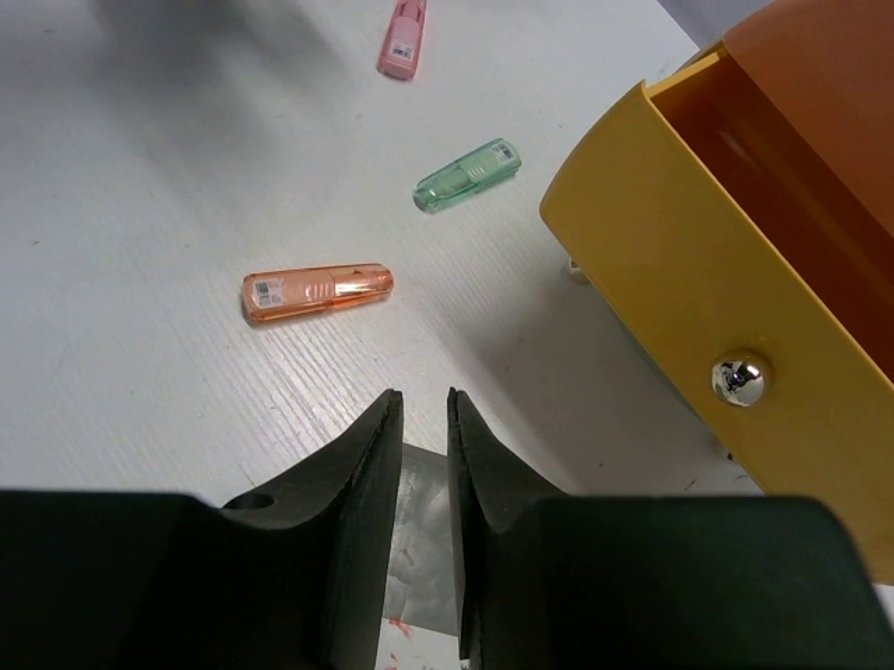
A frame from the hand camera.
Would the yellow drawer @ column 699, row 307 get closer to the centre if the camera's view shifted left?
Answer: no
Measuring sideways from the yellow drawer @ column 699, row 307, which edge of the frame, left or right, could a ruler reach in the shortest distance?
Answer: right
